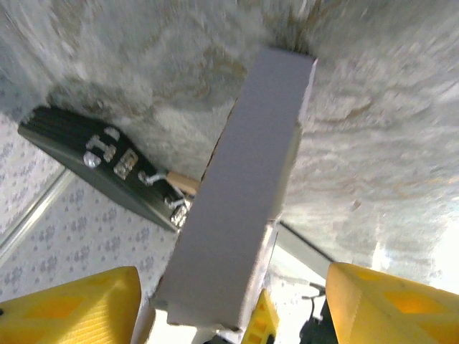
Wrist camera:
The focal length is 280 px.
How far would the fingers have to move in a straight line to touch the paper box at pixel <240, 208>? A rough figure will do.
The paper box at pixel <240, 208> is 32 mm away.

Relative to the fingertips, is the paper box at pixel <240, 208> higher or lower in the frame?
The paper box at pixel <240, 208> is higher in the frame.

